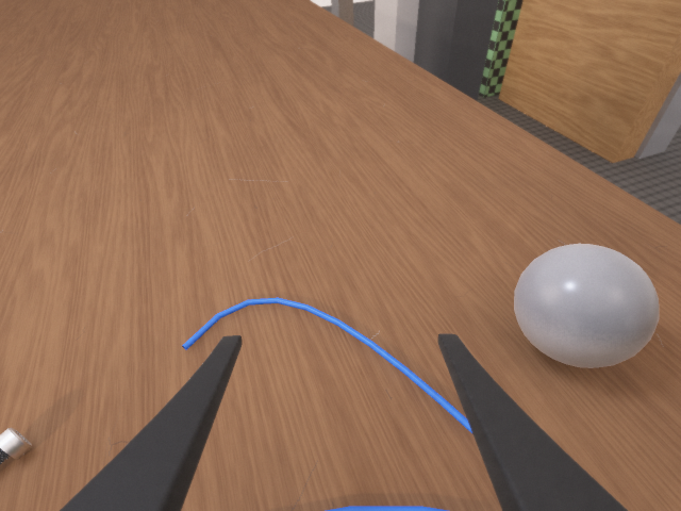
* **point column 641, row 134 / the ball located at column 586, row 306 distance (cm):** 193.0
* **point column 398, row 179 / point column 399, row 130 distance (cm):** 10.3
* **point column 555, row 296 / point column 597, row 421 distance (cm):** 7.1
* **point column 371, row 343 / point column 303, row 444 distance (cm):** 6.9
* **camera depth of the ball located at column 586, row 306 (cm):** 18.3
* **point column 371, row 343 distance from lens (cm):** 23.5
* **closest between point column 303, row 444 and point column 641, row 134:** point column 303, row 444
